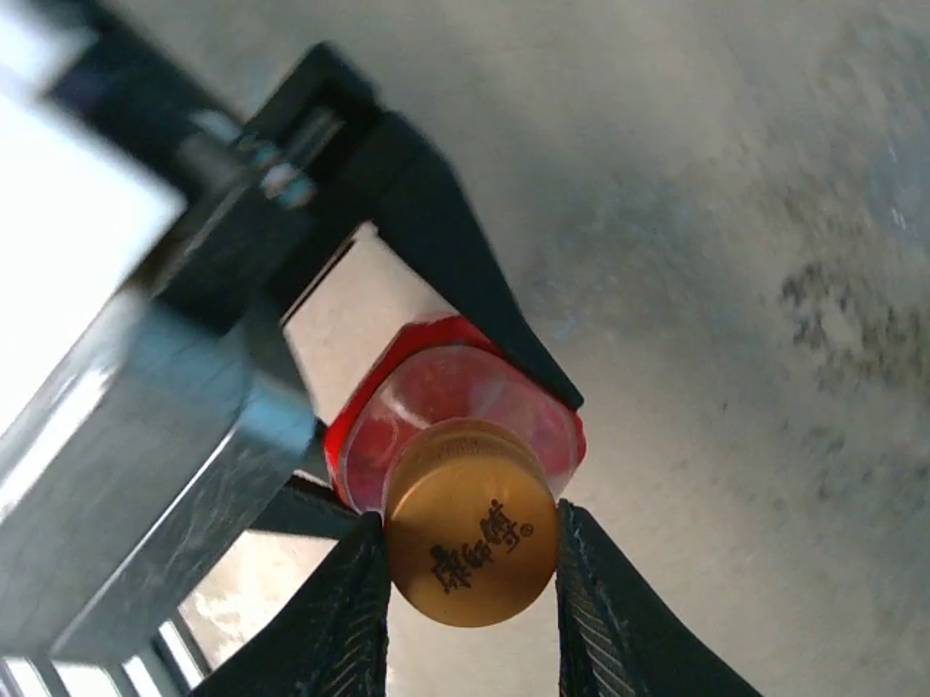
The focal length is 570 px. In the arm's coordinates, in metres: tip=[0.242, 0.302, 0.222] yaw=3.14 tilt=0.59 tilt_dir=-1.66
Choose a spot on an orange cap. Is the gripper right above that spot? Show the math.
Orange cap: pixel (470, 540)
Going straight down, the gripper lands at: (454, 446)
Gap right in the picture ≈ -0.001 m
Gap up in the picture ≈ 0.001 m
Picture right, in the arm's axes = (cos(yaw), sin(yaw)) = (cos(3.14), sin(3.14)) = (-1.000, 0.002)
Picture up, in the arm's axes = (-sin(yaw), cos(yaw)) = (-0.002, -1.000)
Move = gap right × picture right + gap up × picture up = -0.001 × (-1.000, 0.002) + 0.001 × (-0.002, -1.000) = (0.001, -0.001) m
Goal = tip + move = (0.242, 0.302) + (0.001, -0.001) = (0.243, 0.301) m
Length of the move = √(0.001² + (-0.001)²) = 0.001 m
Lined up (within 0.02 m)? 0.001 < 0.02, so yes
